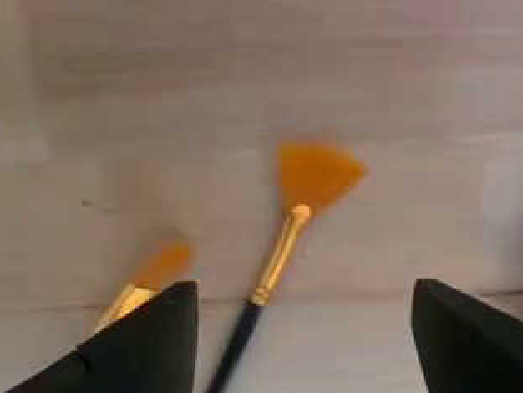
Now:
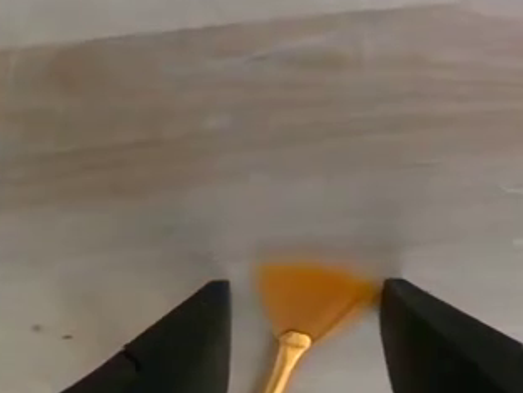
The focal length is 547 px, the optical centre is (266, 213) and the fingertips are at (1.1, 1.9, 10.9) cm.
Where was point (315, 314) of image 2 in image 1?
[317, 189]
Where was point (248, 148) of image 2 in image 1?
[264, 54]
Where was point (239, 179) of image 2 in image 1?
[257, 78]
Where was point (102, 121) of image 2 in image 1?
[159, 29]
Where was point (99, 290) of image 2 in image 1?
[140, 169]
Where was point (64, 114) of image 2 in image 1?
[131, 22]
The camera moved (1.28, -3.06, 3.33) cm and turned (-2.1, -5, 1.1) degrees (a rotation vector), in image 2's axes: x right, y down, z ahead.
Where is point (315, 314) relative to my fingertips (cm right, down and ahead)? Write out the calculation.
Match in image 1: (317, 189)
Lens distortion: small
With the camera's turn undone = (317, 189) rotated by (2.1, 5, -1.1) degrees = (365, 167)
Disparity in y = 167 - 314 = -147 px
Pixels from centre = 167 - 213 = -46 px
Depth = (focal length * move down - pixels from centre * move ahead) / disparity = (547 * (-3.06) - (-46) * 3.33) / (-147) = (-1673.82 - (-153.18)) / (-147) = -1520.64 / (-147) = 10.3 cm
Right of the camera = (x - centre x) * depth / focal length = (315 - 266) * 10.3 / 547 = 0.9 cm
Down from the camera = (y - centre y) * depth / focal length = (314 - 213) * 10.3 / 547 = 1.9 cm
From the fingertips = (right, down, depth) - fingertips = (0.9, 1.9, 10.3) - (1.1, 1.9, 10.9) = (-0.2, 0.0, -0.6) cm
Would the fingertips close on that exact spot? yes
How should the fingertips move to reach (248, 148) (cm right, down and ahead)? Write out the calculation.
Match in image 1: (264, 54)
Lens distortion: small
With the camera's turn undone = (264, 54) rotated by (2.1, 5, -1.1) degrees = (309, 31)
Disparity in y = 31 - 148 = -117 px
Pixels from centre = 31 - 213 = -182 px
Depth = (focal length * move down - pixels from centre * move ahead) / disparity = (547 * (-3.06) - (-182) * 3.33) / (-117) = (-1673.82 - (-606.06)) / (-117) = -1067.76 / (-117) = 9.1 cm
Right of the camera = (x - centre x) * depth / focal length = (248 - 266) * 9.1 / 547 = -0.3 cm
Down from the camera = (y - centre y) * depth / focal length = (148 - 213) * 9.1 / 547 = -1.1 cm
From the fingertips = (right, down, depth) - fingertips = (-0.3, -1.1, 9.1) - (1.1, 1.9, 10.9) = (-1.4, -3.0, -1.8) cm
Would the fingertips close on that exact spot? no
